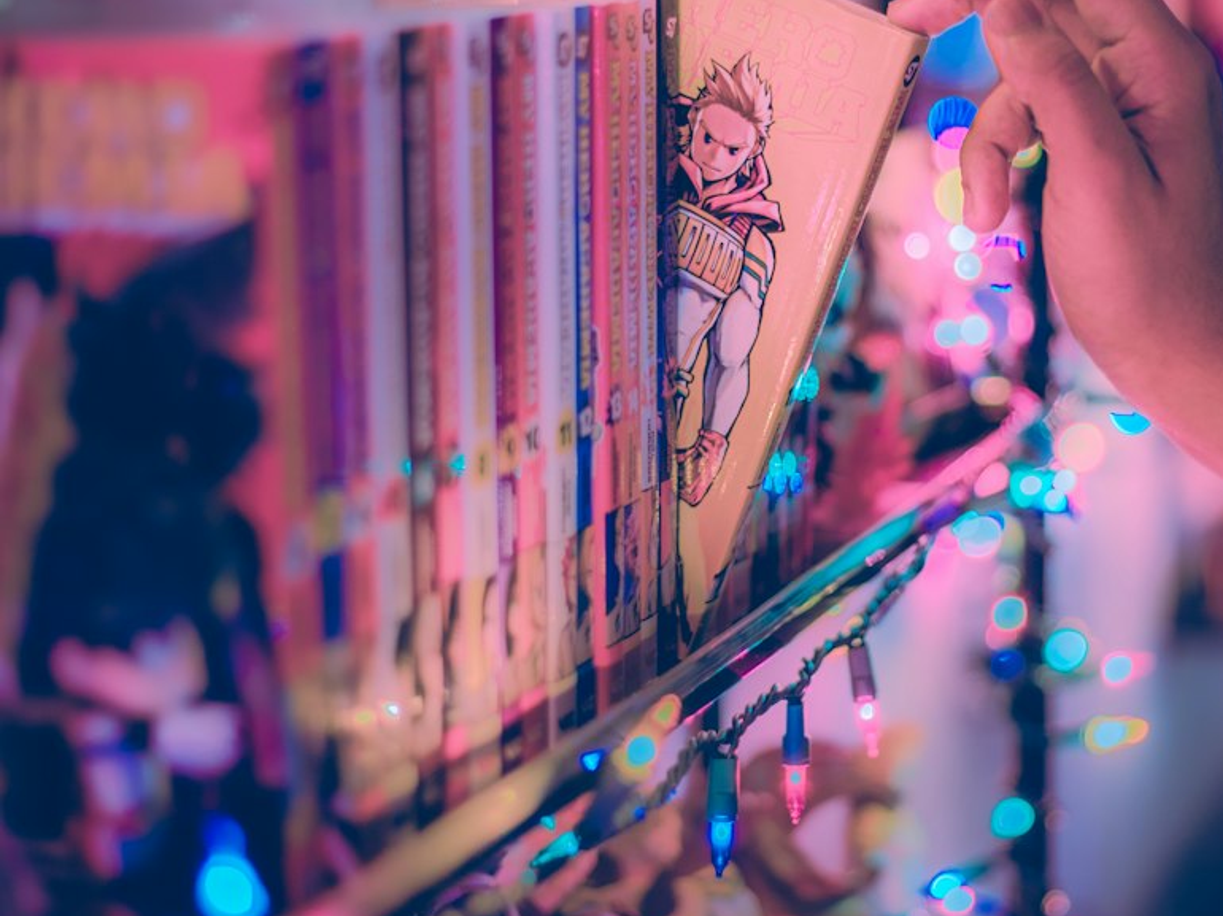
1. Compute the depth of the point at (435, 554) in camera coordinates. Use centimetres. Round it. Format: JSON
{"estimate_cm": 53}
2. How far away from the viewer does the manga book cover seen at (734, 186) sit? Use centimetres. Round it. Format: JSON
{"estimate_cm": 65}
3. Camera-to-spine of manga volume seen at (385, 442) range? Use centimetres. Round it. Format: JSON
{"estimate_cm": 51}
4. camera to the point at (150, 119) distance pls
Use centimetres. Round it. Format: JSON
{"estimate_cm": 47}
5. How far does the camera sit from the point at (205, 715)? Use centimetres. Round it. Format: JSON
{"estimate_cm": 48}
6. Distance of the point at (81, 724) from the lens? Use centimetres. Round it. Format: JSON
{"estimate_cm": 48}
